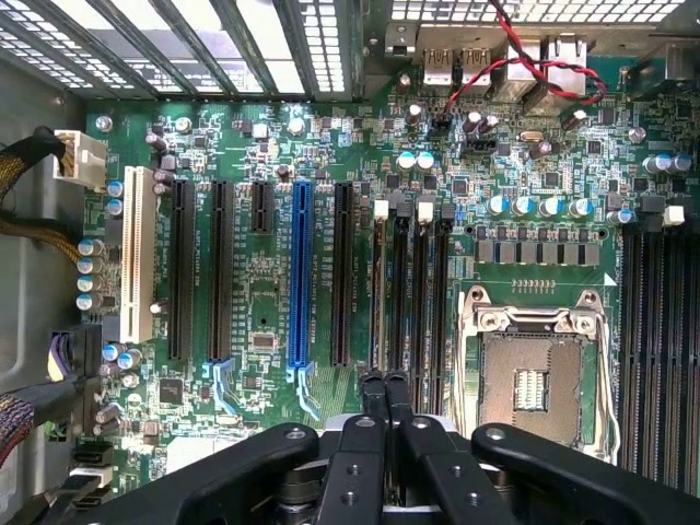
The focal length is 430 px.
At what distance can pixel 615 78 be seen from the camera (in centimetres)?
21.0

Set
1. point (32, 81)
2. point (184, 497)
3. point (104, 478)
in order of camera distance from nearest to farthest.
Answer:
point (184, 497)
point (32, 81)
point (104, 478)

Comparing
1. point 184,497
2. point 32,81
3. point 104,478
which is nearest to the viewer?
point 184,497

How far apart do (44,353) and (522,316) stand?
0.233 m

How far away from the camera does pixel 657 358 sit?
212 mm

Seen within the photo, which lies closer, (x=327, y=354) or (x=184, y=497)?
(x=184, y=497)

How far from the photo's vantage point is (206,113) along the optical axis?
22.0cm

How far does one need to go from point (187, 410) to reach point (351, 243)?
121 millimetres

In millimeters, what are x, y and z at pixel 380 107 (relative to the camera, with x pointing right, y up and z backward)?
(16, 81, -218)

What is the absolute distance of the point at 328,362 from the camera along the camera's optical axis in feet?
0.718

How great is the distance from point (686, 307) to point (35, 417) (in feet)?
0.945

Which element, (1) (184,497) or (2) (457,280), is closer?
(1) (184,497)

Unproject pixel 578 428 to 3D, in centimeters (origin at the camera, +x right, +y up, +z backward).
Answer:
(11.4, -8.0, -21.2)

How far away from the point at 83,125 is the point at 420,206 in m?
0.180

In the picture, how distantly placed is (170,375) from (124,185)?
9.8cm

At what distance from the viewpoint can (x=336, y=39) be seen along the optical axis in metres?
0.158

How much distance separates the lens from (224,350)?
0.216 metres

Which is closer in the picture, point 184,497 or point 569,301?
point 184,497

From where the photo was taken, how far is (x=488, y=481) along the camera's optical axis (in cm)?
8.1

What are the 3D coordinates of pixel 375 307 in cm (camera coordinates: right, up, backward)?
(1.3, -2.0, -21.6)

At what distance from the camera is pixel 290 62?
182 millimetres

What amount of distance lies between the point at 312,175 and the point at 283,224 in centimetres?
2.9

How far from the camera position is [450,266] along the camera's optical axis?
21.6cm
